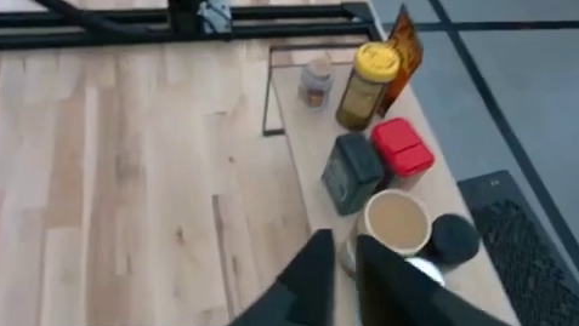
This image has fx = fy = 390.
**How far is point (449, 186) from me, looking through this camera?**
48.6 cm

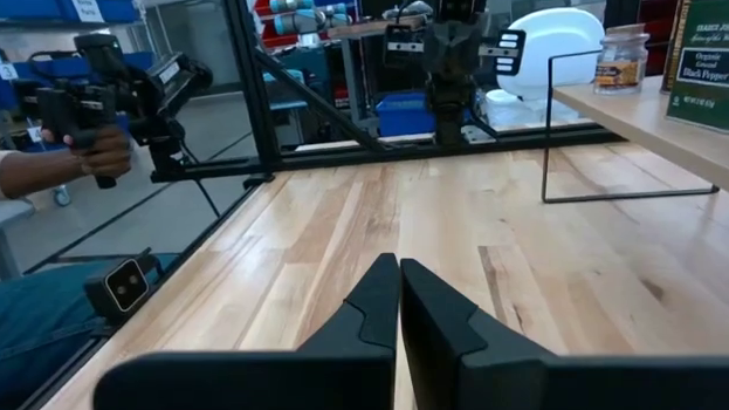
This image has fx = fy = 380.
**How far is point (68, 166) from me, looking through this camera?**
59.7 cm

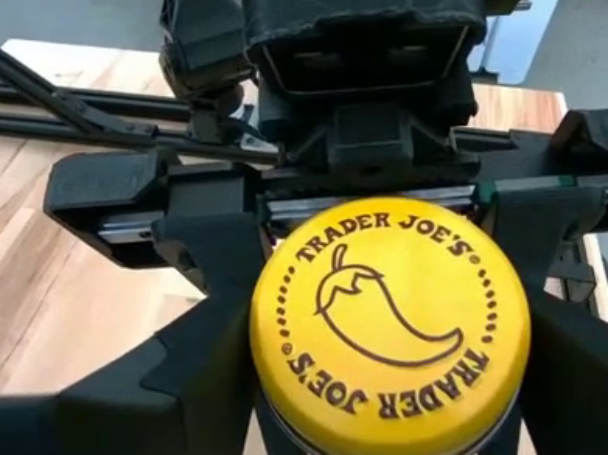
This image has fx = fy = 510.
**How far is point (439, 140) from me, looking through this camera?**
14.3 cm

